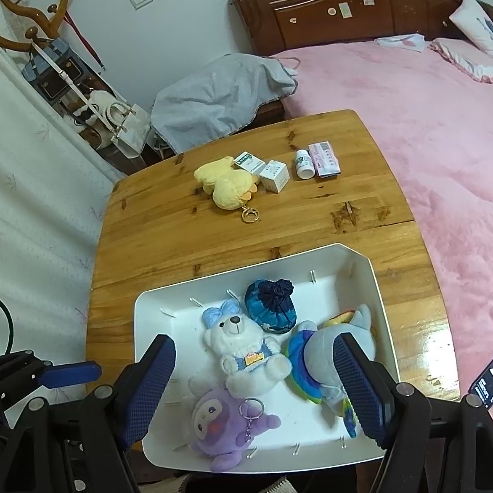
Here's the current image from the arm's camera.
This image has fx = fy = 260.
Question: If the purple plush stays put and the white bottle at (303, 162) is nudged so they touch, which way is the white bottle at (303, 162) nudged, left or right, as the camera sees it?
Answer: Left.

Question: Which of the white bottle at (303, 162) or the purple plush would come nearer the other if slid rightward in the camera's view?
Answer: The purple plush.

